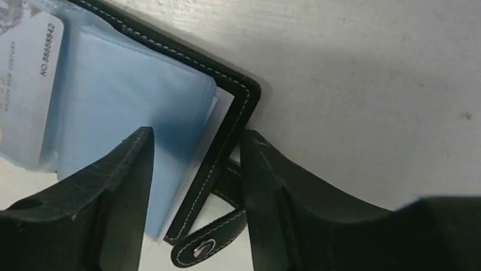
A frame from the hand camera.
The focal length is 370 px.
Operator: Is the thin credit card at column 1, row 52 leftwards compared to the claw? Answer yes or no.
Robot: yes
Operator: How far apart sideways are the gripper tips and the card holder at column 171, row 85, and in what direction in inches? Answer in a sentence.
Robot: The sideways correction needed to align the end effector with the card holder is 0.4 inches left.
Operator: Tell me how much farther the gripper must advance to line up with the thin credit card at column 1, row 52. Report lengths in inches. Answer in a sentence.
Robot: Projected onto the approach axis, the distance from the fingertips to the thin credit card at column 1, row 52 comes to 1.2 inches.
Operator: Compute the depth of the card holder in camera coordinates. Report lengths in inches. Answer in a sentence.
Robot: The camera's distance to the card holder comes out to 5.5 inches.
